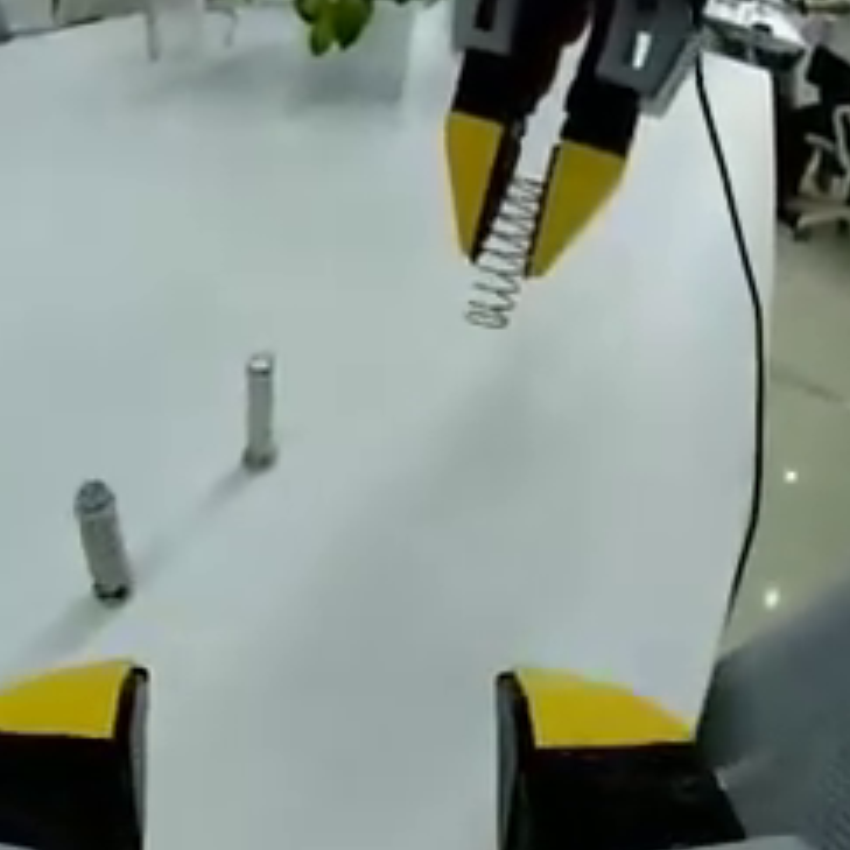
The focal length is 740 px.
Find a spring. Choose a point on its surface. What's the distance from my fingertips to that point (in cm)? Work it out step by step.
Where the fingertips would meet: at (355, 683), depth ≈ 11.6 cm
Spring: at (505, 253), depth ≈ 23.7 cm
Forward = object depth - fingertip depth = 23.7 - 11.6 = 12.1 cm
Right of the fingertips ≈ 5.3 cm
Down from the fingertips ≈ -8.6 cm
Total distance = √(forward² + right² + down²) = √(12.1² + 5.3² + (-8.6)²) = 15.8 cm
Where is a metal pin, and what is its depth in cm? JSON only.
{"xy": [92, 505], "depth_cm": 24.1}
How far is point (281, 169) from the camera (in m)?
0.656
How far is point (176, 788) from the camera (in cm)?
20.8
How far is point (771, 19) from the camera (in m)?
2.696
